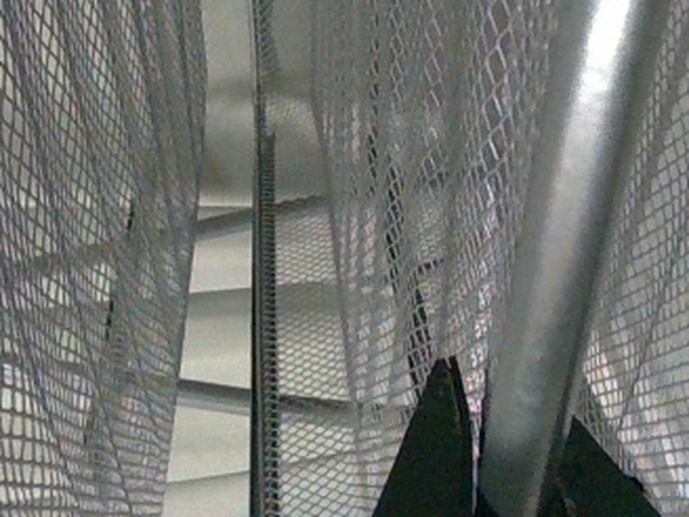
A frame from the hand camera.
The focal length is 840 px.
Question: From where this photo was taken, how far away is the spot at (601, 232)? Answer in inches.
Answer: It's 2.6 in away.

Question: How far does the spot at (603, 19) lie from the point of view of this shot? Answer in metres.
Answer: Depth: 0.060 m.

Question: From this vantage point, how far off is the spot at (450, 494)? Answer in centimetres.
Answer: Looks like 7.5 cm.

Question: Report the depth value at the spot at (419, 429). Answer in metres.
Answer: 0.083 m from the camera.

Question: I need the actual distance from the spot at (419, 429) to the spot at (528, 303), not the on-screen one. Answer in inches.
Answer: Around 0.8 in, point to point.

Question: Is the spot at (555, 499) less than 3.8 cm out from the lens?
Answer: no

